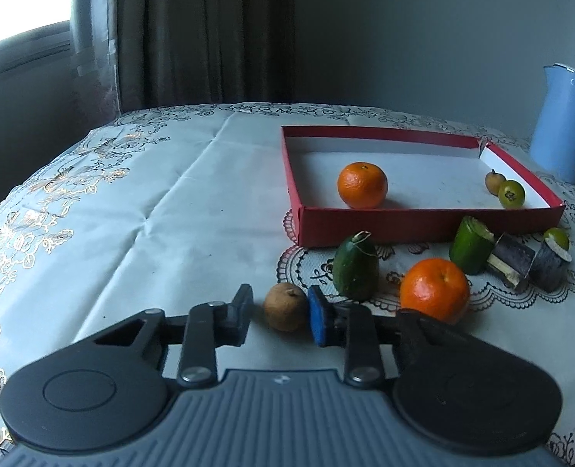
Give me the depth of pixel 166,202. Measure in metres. 0.250 metres
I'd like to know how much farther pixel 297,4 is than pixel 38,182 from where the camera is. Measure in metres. 0.662 metres
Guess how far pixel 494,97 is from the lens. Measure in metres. 0.803 metres
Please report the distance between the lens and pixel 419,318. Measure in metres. 0.090 metres
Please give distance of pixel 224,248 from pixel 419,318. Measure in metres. 0.149 metres
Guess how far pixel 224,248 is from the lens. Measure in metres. 0.206 metres
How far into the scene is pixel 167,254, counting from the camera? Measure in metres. 0.198 metres
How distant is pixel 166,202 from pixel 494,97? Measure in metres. 1.173 metres
